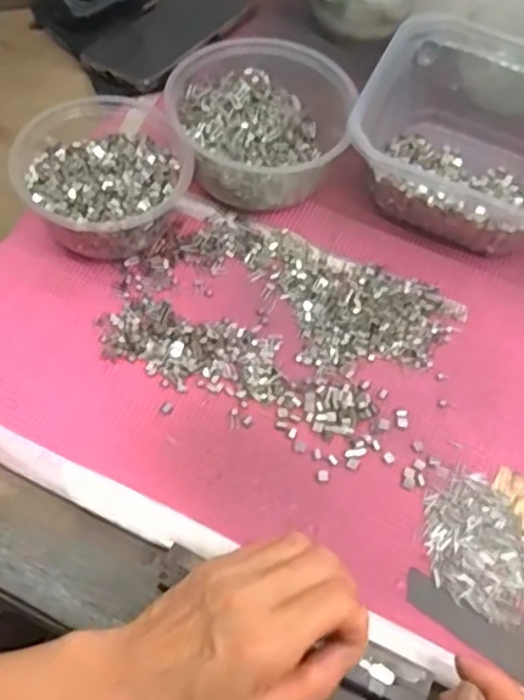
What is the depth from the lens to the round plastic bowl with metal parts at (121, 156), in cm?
47.8
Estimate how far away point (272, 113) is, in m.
0.489
